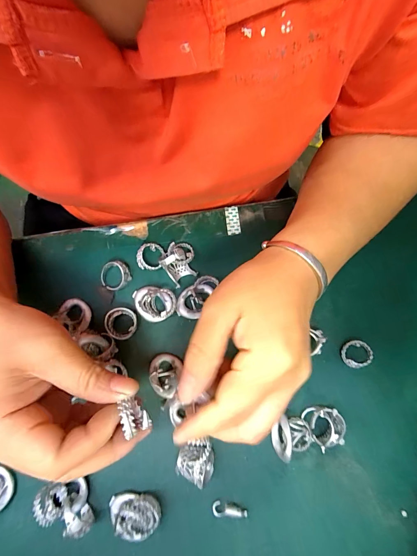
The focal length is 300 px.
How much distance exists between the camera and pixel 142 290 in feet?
0.883

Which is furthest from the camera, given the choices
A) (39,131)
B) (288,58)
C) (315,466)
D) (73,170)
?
(315,466)

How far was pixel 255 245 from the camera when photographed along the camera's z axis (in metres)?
0.282

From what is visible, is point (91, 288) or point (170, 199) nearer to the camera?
point (170, 199)

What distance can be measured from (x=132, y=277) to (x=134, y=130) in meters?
0.125

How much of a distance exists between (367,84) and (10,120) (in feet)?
0.719

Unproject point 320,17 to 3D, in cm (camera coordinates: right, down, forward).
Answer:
(5.3, -12.3, 14.3)

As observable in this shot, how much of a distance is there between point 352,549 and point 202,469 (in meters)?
0.128

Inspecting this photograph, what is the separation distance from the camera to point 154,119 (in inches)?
7.77

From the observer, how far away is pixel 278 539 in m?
0.226

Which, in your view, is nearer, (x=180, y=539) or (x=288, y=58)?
(x=288, y=58)

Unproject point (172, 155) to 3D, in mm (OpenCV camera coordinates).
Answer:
(-25, -87, 214)

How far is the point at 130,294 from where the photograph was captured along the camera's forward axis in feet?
0.903

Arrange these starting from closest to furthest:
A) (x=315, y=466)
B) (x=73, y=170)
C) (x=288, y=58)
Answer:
1. (x=288, y=58)
2. (x=73, y=170)
3. (x=315, y=466)

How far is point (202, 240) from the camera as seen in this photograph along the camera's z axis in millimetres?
286

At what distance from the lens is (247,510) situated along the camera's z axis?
0.231 m

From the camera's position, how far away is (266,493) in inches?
9.30

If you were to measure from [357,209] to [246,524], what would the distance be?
246 mm

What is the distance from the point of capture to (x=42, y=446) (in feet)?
0.474

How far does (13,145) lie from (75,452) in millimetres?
187

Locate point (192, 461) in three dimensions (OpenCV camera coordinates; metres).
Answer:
(-0.012, 0.135, 0.223)

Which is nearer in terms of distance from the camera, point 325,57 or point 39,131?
point 325,57

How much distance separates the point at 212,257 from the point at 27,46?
18.8 cm
